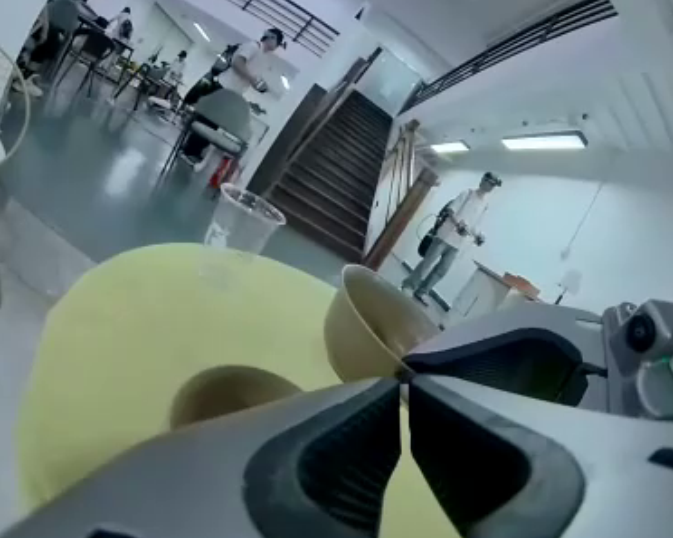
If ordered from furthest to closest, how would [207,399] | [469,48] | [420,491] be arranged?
[469,48], [420,491], [207,399]

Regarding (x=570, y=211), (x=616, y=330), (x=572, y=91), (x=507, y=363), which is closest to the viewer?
(x=616, y=330)

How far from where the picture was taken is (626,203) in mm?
1498

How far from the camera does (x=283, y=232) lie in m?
2.494

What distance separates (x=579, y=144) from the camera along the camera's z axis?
1.674 m

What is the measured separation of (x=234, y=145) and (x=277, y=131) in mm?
438

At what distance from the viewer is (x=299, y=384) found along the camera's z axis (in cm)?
30.9

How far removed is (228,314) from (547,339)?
339 millimetres

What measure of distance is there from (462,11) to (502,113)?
378.3cm

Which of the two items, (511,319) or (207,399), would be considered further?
(207,399)

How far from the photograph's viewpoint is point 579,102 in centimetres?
158.7

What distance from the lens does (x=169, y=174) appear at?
207.2 centimetres

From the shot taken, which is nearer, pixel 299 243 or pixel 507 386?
pixel 507 386

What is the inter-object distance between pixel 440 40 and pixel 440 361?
7630 mm

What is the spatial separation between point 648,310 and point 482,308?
251.5cm

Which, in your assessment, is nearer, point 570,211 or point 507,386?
point 507,386

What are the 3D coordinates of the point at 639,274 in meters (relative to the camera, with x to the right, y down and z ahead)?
(2.208, 0.101, 1.272)

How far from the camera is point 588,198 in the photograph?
6.217 feet

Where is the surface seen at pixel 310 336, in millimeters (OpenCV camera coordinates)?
(-40, 99, 410)

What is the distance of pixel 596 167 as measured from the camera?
188.2 cm

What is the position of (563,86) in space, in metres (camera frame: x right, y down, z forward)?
(1.908, -1.608, 1.548)

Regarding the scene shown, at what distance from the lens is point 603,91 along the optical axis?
1.279 metres

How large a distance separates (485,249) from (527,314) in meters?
3.375
